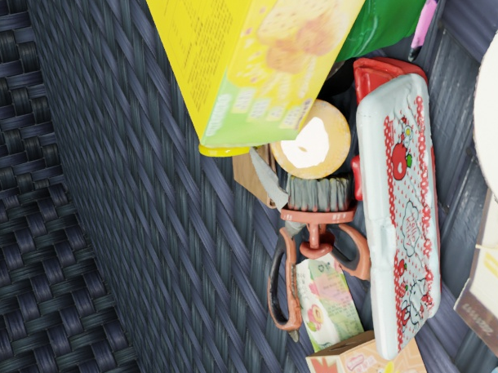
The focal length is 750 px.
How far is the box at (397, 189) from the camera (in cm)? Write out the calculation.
Opposite edges: (370, 57), (393, 359)
True span parallel to the image plane: about 22.7 cm
Span in the image = sqrt((393 - 370)^2 + (359 - 57)^2) = 303 px
Depth = focal length * true span / span in the image = 750 * 22.7 / 303 = 56.2 cm
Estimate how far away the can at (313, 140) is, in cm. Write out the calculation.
Opposite edges: (284, 170), (343, 114)
True span parallel to the image plane: about 6.5 cm
Span in the image = sqrt((343 - 284)^2 + (170 - 114)^2) = 81 px
Depth = focal length * true span / span in the image = 750 * 6.5 / 81 = 60.2 cm
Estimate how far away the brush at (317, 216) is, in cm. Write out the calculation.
Opposite edges: (317, 179), (317, 257)
True span parallel to the image plane: about 6.6 cm
Span in the image = 257 - 179 = 78 px
Depth = focal length * true span / span in the image = 750 * 6.6 / 78 = 63.5 cm
